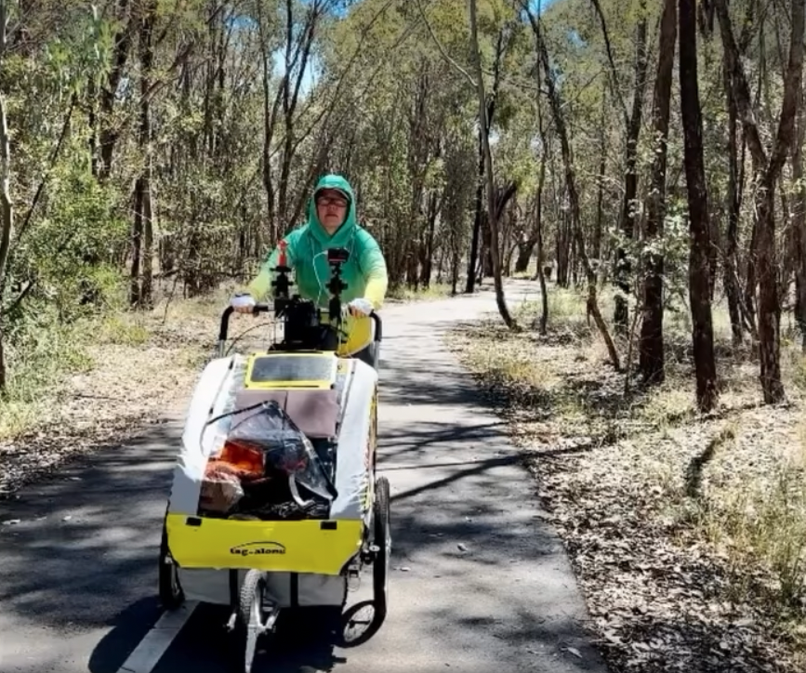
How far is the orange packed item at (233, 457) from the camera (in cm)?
380.9
